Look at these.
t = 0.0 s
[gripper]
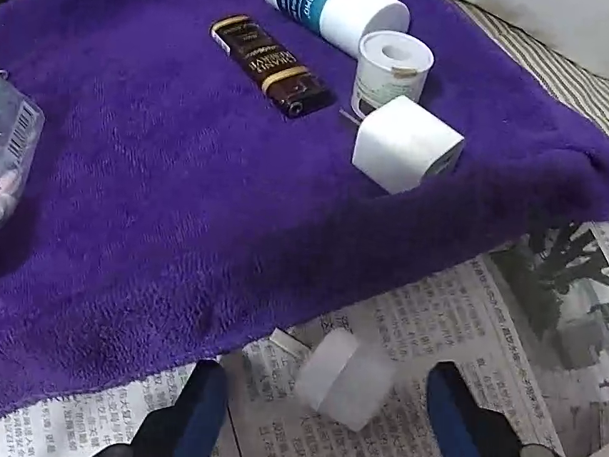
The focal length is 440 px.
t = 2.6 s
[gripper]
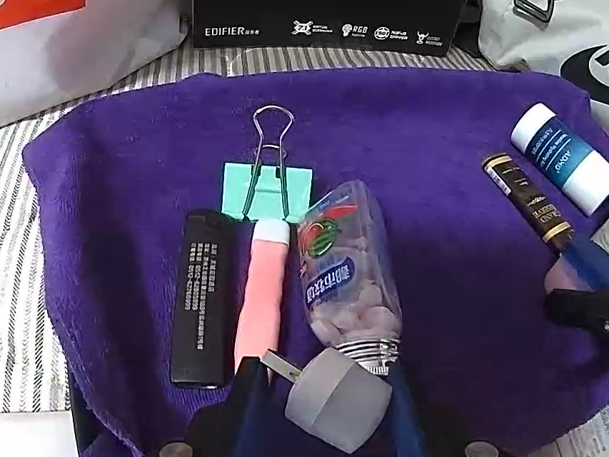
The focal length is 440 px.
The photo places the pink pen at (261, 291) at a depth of 17 cm.
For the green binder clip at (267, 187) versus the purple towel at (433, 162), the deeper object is the purple towel.
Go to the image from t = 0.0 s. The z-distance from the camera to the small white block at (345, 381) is 11 cm.
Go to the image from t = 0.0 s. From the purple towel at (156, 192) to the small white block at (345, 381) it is 9 cm.
